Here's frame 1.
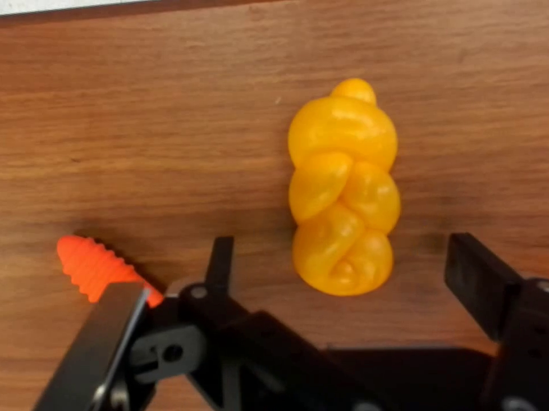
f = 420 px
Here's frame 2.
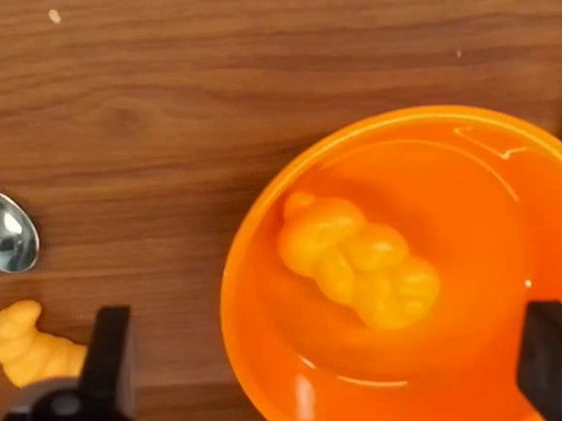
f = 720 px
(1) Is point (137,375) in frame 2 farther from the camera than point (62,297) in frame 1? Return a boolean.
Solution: true
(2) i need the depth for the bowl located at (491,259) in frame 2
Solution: 34 centimeters
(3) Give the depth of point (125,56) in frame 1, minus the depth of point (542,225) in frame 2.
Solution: -17 centimeters
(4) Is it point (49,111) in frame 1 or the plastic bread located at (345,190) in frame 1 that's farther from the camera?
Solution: point (49,111) in frame 1
